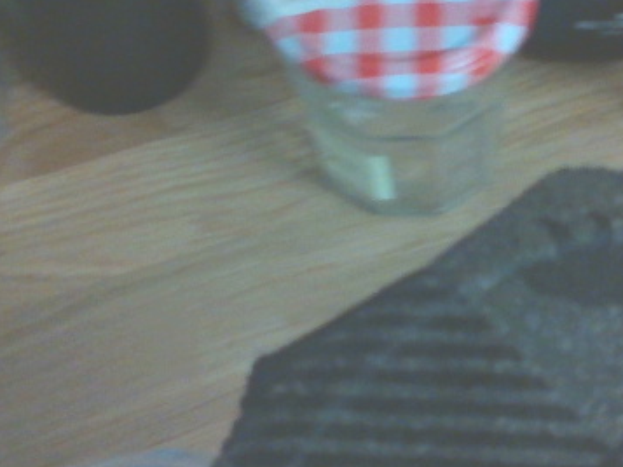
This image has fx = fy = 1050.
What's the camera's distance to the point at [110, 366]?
The distance between the camera and the point at [110, 366] comes out to 35.5 cm.

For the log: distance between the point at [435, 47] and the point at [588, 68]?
The vector from the point at [435, 47] to the point at [588, 68] has a length of 14.5 cm.

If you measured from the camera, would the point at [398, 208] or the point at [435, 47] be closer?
In this photo, of the point at [398, 208] and the point at [435, 47], the one closer to the camera is the point at [435, 47].

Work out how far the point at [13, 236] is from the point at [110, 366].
The distance from the point at [13, 236] to the point at [110, 366] is 6.3 cm.

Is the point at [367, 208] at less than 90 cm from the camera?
yep

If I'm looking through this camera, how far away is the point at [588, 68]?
Looking through the camera, the point at [588, 68] is about 39.9 cm away.

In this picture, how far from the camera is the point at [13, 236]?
The point at [13, 236] appears at a camera distance of 38.0 cm.

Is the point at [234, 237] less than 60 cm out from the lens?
yep

